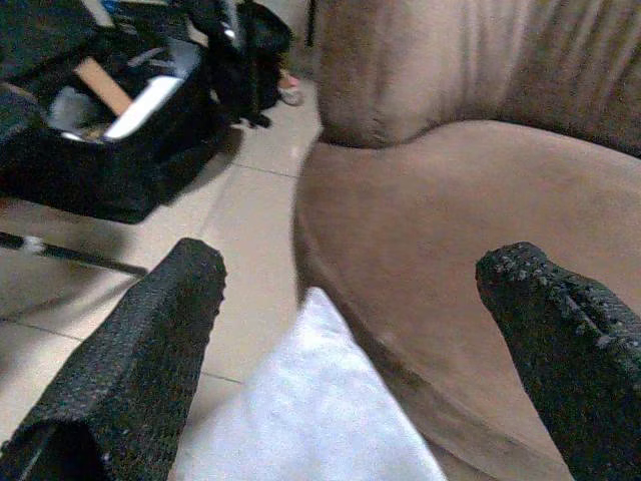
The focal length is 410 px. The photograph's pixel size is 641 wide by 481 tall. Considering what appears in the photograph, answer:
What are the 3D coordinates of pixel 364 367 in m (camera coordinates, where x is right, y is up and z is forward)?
(0.047, -0.144, 0.438)

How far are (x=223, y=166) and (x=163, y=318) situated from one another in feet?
3.461

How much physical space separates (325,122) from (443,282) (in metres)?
0.284

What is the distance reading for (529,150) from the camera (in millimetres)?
610

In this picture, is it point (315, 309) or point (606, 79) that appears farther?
point (606, 79)

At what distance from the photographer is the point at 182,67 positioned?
3.516ft

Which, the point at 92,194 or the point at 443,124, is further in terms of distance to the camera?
the point at 92,194

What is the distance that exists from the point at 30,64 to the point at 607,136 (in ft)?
3.916

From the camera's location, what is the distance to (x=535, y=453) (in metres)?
0.387

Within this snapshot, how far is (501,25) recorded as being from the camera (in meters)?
0.576

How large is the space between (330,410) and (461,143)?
0.426 m

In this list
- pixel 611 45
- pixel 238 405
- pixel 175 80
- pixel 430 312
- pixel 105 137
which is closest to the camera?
pixel 430 312

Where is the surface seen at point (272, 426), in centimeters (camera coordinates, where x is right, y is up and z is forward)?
(-5.3, -21.0, 44.1)

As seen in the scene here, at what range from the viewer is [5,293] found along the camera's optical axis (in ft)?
2.685

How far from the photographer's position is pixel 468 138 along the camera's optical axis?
628 millimetres

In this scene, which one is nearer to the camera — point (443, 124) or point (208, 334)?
point (208, 334)

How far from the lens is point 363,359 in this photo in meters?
0.443

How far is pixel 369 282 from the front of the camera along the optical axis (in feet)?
1.477

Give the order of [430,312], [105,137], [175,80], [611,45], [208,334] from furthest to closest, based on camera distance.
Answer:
1. [175,80]
2. [105,137]
3. [611,45]
4. [430,312]
5. [208,334]

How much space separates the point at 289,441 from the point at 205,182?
0.751 m

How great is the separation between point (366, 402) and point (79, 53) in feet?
3.610

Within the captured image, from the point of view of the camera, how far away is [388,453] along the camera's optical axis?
0.395 metres

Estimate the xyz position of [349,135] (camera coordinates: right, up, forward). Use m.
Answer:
(0.040, 0.141, 0.575)
